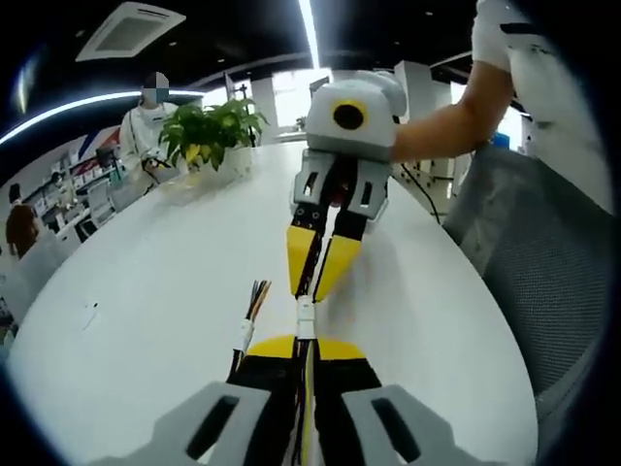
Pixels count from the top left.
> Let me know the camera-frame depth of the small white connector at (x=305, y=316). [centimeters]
It's about 13.1 centimeters away.
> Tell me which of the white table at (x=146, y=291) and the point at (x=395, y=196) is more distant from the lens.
the point at (x=395, y=196)
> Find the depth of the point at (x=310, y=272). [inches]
Roughly 5.9 inches.
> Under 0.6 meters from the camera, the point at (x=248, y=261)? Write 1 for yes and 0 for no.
1
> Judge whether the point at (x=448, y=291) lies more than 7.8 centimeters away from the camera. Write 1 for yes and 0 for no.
1
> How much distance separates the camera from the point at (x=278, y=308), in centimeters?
Roughly 20.2 centimeters from the viewpoint.
